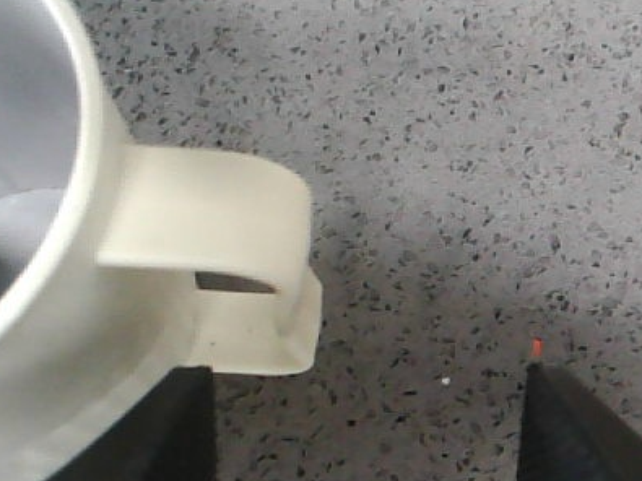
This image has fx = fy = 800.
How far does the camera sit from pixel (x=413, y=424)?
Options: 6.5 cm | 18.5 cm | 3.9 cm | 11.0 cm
18.5 cm
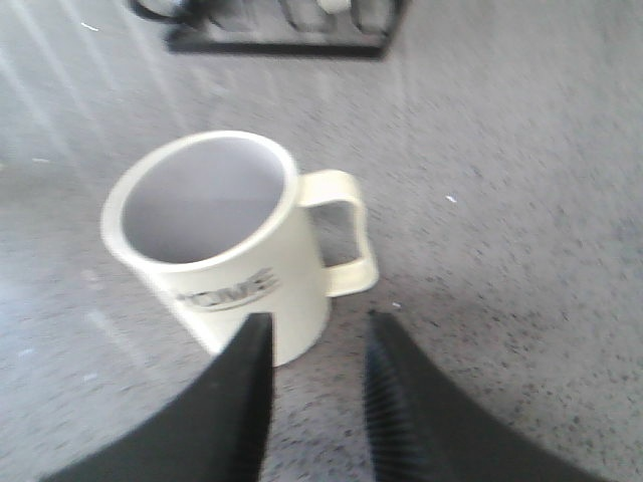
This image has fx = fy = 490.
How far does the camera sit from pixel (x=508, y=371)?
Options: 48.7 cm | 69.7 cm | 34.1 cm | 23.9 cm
23.9 cm
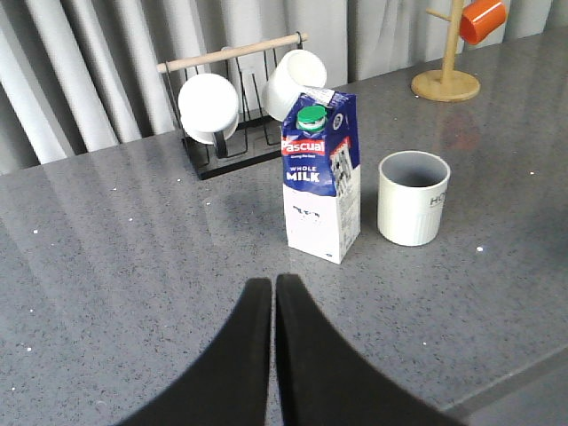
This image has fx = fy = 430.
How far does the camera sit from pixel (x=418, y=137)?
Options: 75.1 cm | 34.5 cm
75.1 cm
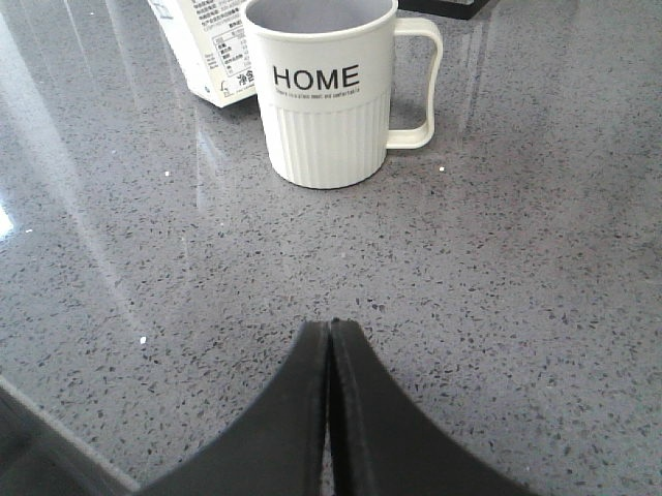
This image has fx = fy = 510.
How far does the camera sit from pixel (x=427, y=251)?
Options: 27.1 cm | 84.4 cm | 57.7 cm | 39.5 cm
27.1 cm
